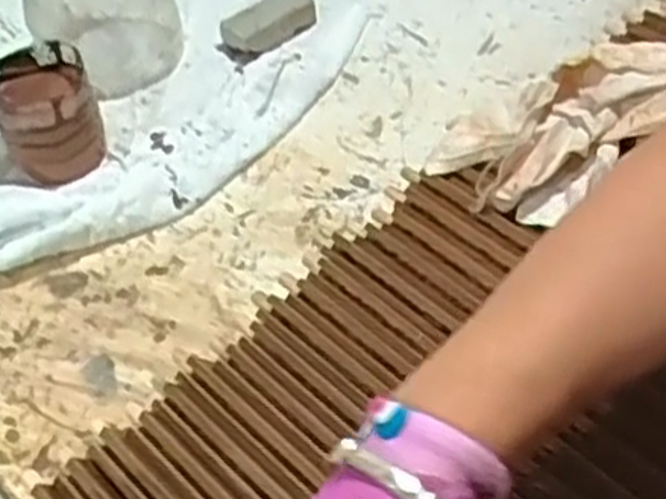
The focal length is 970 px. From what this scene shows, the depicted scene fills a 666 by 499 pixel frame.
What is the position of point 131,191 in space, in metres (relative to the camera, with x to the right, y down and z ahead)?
(-0.125, -0.036, 0.617)

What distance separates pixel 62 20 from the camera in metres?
0.664

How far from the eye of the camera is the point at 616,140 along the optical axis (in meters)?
0.521

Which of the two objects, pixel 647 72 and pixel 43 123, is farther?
pixel 43 123

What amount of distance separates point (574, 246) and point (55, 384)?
0.324m

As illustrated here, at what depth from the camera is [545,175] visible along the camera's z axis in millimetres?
524

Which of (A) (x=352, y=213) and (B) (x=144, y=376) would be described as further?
(A) (x=352, y=213)

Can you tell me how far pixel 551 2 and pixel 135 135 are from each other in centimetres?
33.3

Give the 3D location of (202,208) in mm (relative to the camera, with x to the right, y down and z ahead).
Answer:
(-83, -27, 634)

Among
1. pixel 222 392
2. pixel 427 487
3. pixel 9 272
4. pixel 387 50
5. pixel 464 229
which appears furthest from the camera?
pixel 387 50

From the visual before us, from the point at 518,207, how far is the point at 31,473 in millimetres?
294

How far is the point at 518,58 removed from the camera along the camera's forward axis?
0.700 m

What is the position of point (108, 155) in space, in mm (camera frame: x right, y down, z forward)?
(-151, -64, 670)

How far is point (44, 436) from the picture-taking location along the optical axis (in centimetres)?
53.3

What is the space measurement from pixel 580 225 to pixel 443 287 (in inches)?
6.48

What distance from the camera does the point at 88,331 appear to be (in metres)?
0.576

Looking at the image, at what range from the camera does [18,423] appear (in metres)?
0.540

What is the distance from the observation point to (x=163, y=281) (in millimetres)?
595

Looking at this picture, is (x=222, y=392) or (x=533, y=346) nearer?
(x=533, y=346)

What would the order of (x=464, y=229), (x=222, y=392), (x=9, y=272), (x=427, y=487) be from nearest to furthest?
(x=427, y=487) < (x=222, y=392) < (x=464, y=229) < (x=9, y=272)

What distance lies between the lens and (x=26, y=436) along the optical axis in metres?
0.535

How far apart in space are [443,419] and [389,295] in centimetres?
20.2

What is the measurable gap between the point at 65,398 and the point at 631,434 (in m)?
0.302
